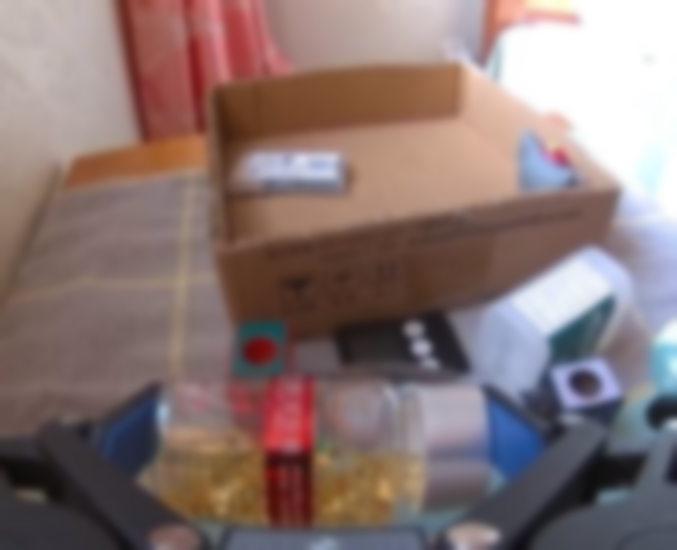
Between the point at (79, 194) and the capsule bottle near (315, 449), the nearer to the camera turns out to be the capsule bottle near (315, 449).
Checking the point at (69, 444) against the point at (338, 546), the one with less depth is the point at (338, 546).
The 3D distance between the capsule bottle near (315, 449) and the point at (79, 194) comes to 40.6cm.
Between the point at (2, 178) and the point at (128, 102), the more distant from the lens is the point at (128, 102).
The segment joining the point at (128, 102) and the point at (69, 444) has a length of 86.1cm.
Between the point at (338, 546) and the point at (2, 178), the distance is 41.8cm.
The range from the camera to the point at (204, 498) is 11.8cm.
